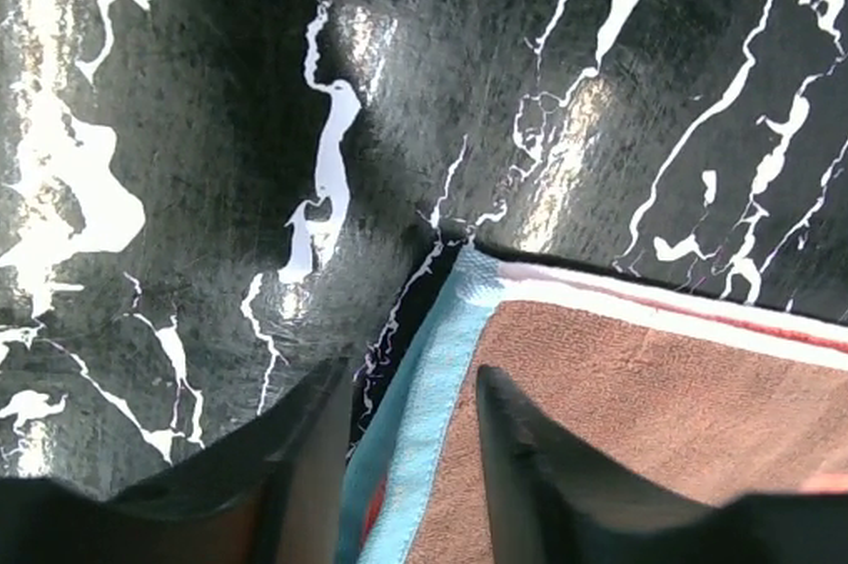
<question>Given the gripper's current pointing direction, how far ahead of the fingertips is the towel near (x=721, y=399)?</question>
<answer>The approach depth from the fingertips to the towel near (x=721, y=399) is about 3.9 centimeters.</answer>
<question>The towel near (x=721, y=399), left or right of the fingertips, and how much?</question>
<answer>The side-to-side move that centers the gripper on the towel near (x=721, y=399) is 10.9 centimeters right.</answer>
